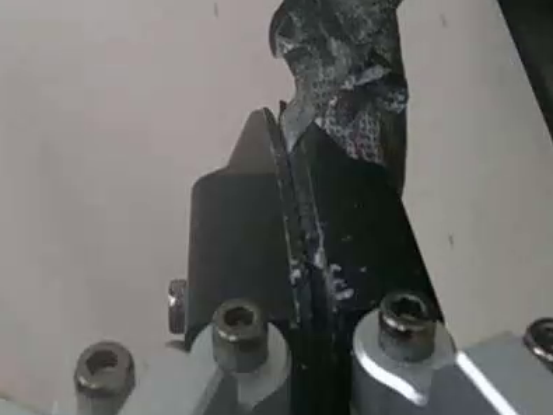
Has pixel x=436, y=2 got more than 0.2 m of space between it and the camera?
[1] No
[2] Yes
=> 2
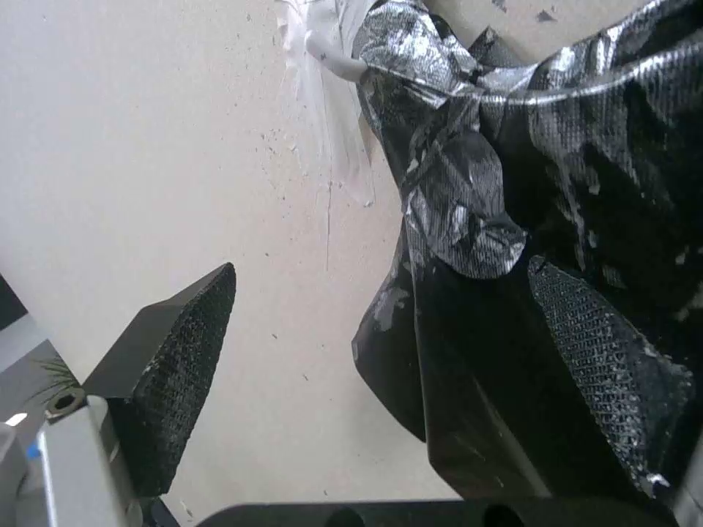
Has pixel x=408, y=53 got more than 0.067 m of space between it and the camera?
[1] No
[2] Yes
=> 2
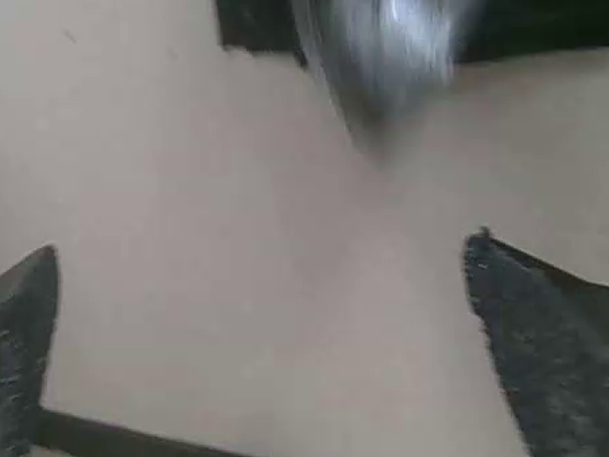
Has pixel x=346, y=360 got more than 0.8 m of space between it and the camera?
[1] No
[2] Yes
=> 1
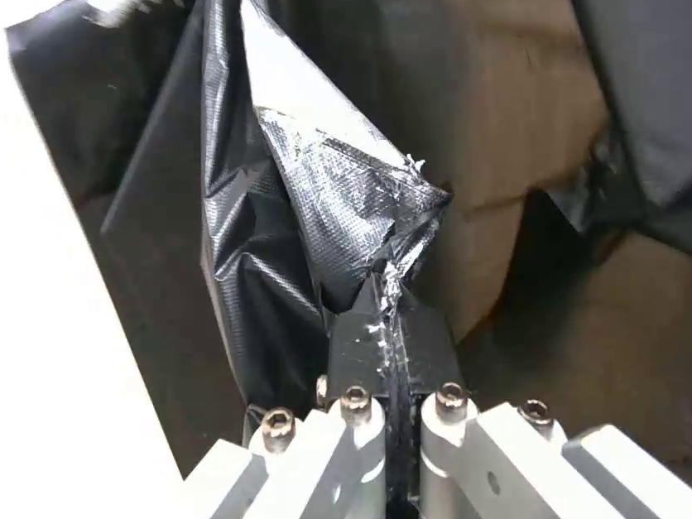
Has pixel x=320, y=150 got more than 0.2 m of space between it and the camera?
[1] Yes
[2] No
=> 2
